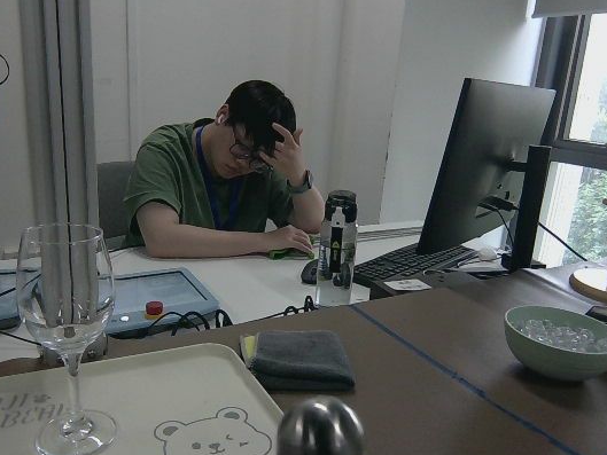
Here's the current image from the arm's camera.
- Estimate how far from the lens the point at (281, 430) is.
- 15.2cm.
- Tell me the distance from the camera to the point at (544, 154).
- 107.4cm.
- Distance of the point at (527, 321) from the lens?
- 71.5cm.
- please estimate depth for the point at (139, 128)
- 246.4cm.
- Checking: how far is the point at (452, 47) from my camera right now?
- 243.8cm.
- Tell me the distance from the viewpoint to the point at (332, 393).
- 58.2cm.
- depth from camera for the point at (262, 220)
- 156.6cm.
